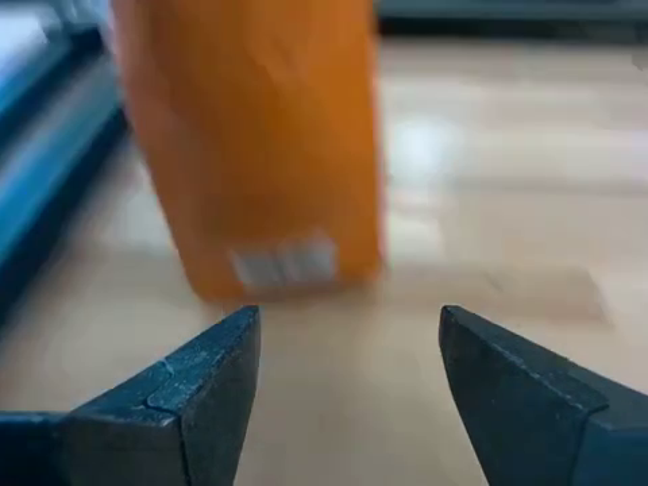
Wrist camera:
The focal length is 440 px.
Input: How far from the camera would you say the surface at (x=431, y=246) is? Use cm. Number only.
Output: 17.2
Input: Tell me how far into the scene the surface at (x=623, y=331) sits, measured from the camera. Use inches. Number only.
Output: 5.8
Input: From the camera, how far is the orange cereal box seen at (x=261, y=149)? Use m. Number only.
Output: 0.106
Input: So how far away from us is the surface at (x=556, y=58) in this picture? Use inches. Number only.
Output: 10.8
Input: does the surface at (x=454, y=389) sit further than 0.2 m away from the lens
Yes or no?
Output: no
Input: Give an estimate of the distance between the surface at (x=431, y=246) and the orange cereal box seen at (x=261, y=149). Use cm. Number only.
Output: 9.1
